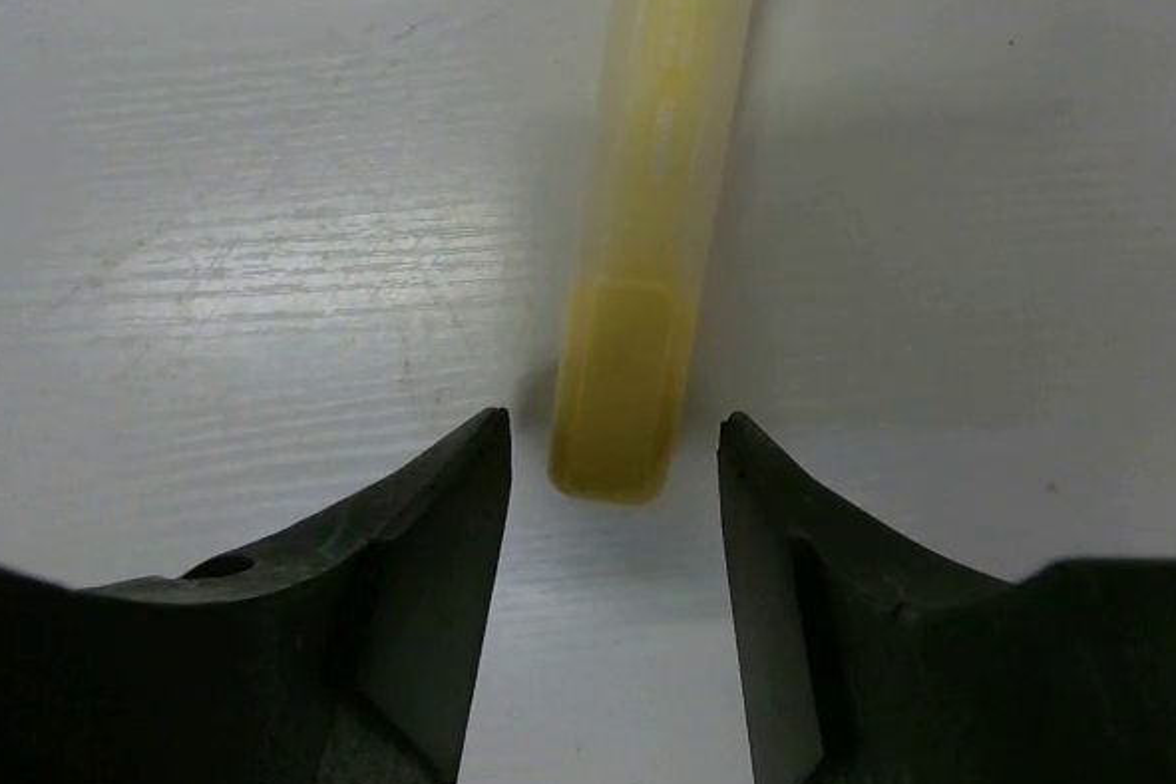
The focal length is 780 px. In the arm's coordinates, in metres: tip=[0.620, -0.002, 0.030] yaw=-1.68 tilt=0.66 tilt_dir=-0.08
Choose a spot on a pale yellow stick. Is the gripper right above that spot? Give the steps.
Pale yellow stick: pixel (655, 215)
Where the gripper would land: (611, 428)
Error right in the picture ≈ 0.009 m
Error up in the picture ≈ 0.040 m
Picture right, in the arm's axes = (cos(yaw), sin(yaw)) = (cos(-1.68), sin(-1.68)) = (-0.109, -0.994)
Picture up, in the arm's axes = (-sin(yaw), cos(yaw)) = (0.994, -0.109)
Move = error right × picture right + error up × picture up = 0.009 × (-0.109, -0.994) + 0.040 × (0.994, -0.109) = (0.039, -0.013) m
New position = tip + move = (0.620, -0.002) + (0.039, -0.013) = (0.659, -0.015) m
Length of the move = √(0.039² + (-0.013)²) = 0.041 m
Lined up (within 0.02 m)? 0.041 ≥ 0.02, so no
